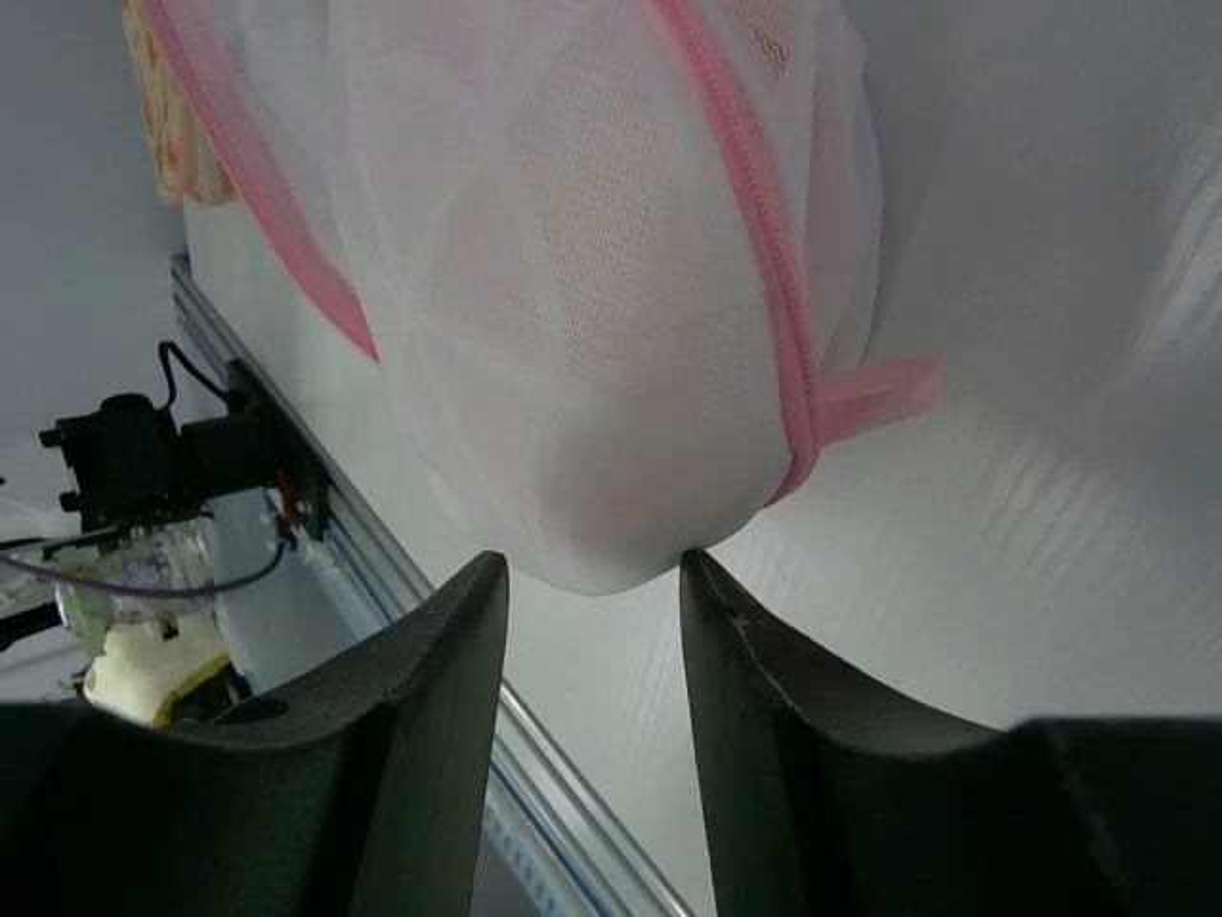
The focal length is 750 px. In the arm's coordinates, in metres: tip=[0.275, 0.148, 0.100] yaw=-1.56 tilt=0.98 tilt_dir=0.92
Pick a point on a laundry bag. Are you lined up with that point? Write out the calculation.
Laundry bag: pixel (587, 218)
Going straight down, the gripper lands at: (592, 566)
Gap right in the picture ≈ 0.012 m
Gap up in the picture ≈ 0.066 m
Picture right, in the arm's axes = (cos(yaw), sin(yaw)) = (cos(-1.56), sin(-1.56)) = (0.011, -1.000)
Picture up, in the arm's axes = (-sin(yaw), cos(yaw)) = (1.000, 0.011)
Move = gap right · picture right + gap up · picture up = 0.012 · (0.011, -1.000) + 0.066 · (1.000, 0.011) = (0.066, -0.011) m
Target = tip + move = (0.275, 0.148) + (0.066, -0.011) = (0.341, 0.137) m
Length of the move = √(0.066² + (-0.011)²) = 0.067 m
Lined up (within 0.02 m)? 0.067 ≥ 0.02, so no
